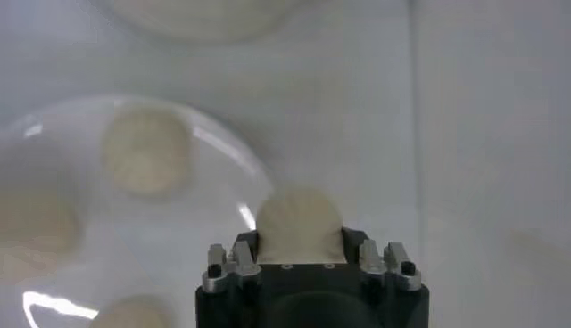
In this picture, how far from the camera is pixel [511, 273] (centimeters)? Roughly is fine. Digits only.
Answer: 35
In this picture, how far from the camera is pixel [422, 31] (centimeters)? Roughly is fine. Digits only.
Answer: 41
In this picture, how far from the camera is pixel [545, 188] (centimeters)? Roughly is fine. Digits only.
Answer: 36
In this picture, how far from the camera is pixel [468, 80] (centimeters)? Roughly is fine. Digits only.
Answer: 36
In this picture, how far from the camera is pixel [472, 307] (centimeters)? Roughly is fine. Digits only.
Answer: 35
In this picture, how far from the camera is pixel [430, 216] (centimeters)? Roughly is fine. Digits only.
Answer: 40
